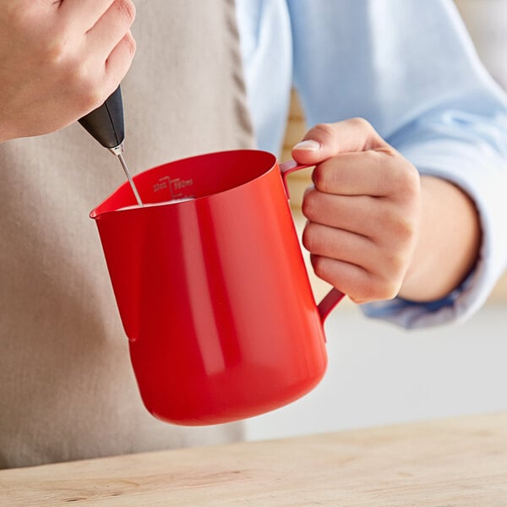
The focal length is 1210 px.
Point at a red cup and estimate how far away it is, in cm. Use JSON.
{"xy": [215, 287], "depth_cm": 54.4}
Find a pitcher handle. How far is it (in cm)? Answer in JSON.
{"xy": [333, 292], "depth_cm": 61.4}
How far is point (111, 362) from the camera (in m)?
0.675
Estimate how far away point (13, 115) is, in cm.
51.3
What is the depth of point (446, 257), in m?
0.747
